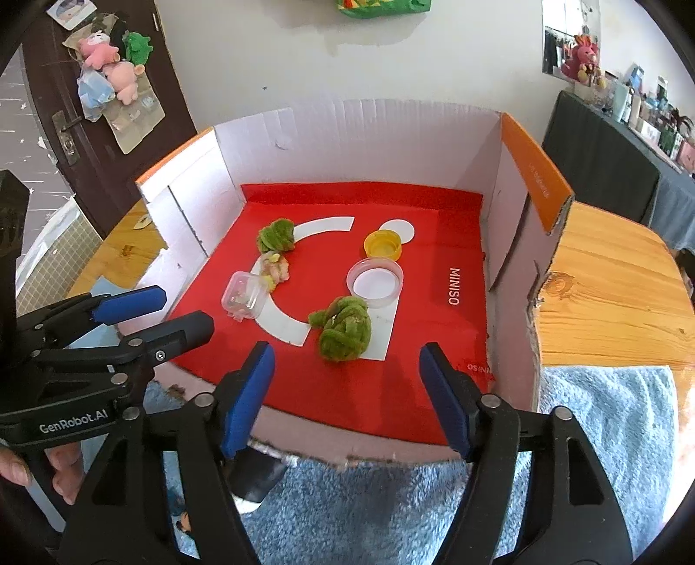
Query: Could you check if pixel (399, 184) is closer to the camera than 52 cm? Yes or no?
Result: yes
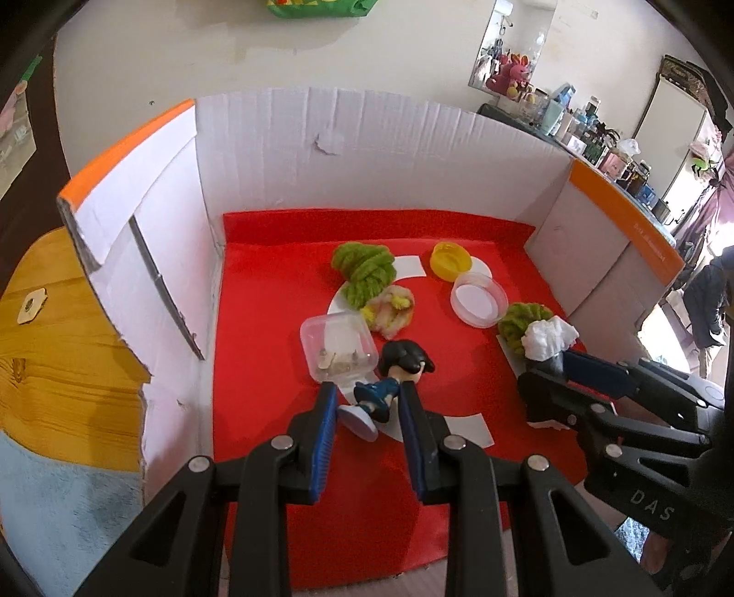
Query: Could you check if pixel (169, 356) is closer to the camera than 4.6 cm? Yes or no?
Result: no
